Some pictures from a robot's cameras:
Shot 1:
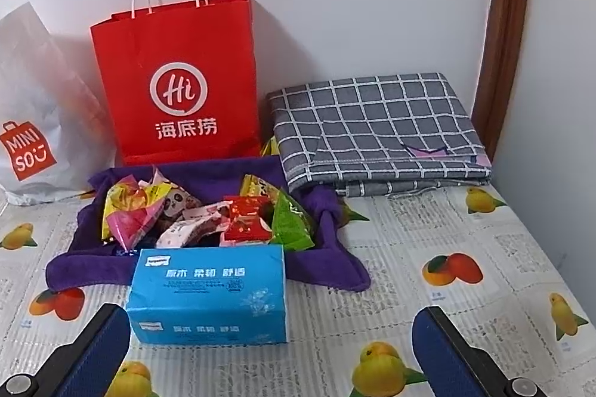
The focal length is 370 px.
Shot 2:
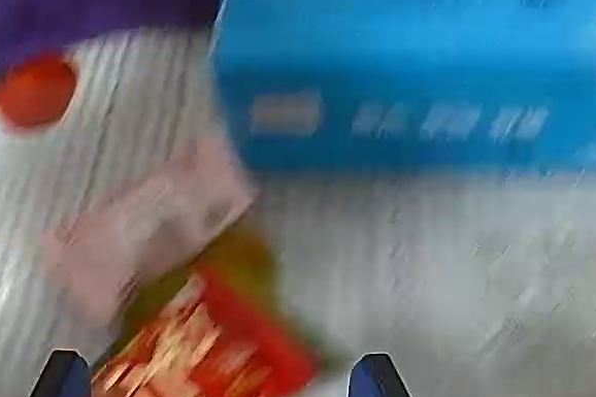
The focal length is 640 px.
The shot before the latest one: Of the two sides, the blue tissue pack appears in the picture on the left.
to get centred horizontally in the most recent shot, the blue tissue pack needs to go left.
